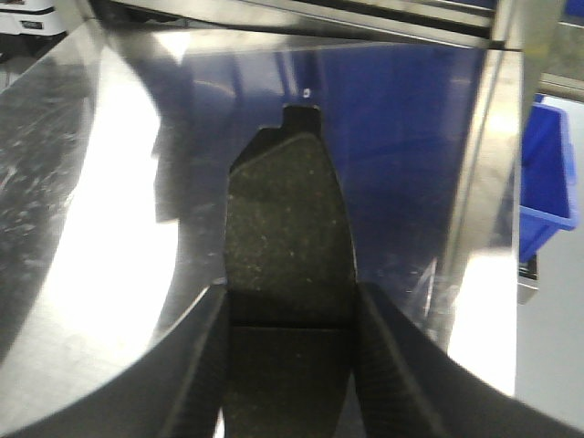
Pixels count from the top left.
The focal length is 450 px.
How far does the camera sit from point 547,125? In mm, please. 1147 mm or so.
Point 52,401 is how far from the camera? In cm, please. About 30.8 cm.
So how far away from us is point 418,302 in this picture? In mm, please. It's 337 mm away.
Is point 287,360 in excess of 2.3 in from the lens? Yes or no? Yes
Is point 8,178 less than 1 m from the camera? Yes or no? Yes
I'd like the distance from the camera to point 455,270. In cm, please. That's 35.1 cm.
